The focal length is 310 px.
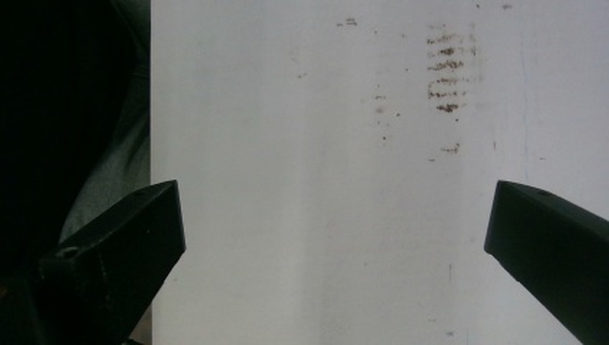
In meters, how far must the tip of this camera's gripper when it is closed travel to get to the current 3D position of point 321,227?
0.140

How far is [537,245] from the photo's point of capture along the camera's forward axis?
0.257 feet

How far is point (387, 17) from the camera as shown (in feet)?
0.817

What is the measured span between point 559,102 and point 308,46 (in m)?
0.205

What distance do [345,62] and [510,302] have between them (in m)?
0.231

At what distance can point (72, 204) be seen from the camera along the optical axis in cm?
31.3

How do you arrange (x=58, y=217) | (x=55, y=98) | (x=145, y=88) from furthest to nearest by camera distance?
(x=145, y=88) → (x=58, y=217) → (x=55, y=98)

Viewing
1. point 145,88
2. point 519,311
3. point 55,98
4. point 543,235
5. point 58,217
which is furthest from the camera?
point 145,88

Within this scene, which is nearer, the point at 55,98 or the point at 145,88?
the point at 55,98

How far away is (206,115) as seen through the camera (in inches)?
9.80

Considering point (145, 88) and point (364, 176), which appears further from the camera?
point (145, 88)

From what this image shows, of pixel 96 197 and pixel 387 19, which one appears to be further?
pixel 96 197

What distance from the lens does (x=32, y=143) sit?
10.57 inches

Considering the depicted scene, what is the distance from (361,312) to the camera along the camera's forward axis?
245mm

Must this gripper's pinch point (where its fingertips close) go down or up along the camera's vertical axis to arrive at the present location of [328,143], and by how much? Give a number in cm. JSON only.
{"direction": "up", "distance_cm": 3.0}

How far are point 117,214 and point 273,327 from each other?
20.7 cm

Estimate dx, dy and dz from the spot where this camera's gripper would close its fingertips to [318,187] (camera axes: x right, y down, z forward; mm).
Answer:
(2, 6, 135)

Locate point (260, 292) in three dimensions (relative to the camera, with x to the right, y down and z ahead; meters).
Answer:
(-0.034, 0.095, 0.246)

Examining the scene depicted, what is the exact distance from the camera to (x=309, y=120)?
24.8cm

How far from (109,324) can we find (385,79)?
0.237 m

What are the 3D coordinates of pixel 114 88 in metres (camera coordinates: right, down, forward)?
(-0.201, -0.089, 0.329)

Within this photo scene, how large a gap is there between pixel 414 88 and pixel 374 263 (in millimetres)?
143

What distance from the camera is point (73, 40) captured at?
0.296 metres

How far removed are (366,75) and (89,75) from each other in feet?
0.881

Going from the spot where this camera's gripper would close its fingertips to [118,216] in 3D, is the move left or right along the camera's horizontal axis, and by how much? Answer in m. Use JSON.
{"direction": "left", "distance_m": 0.052}

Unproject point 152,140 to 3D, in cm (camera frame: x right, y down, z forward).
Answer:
(-12.1, -2.6, 24.9)

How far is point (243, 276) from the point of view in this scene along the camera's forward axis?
9.71 inches
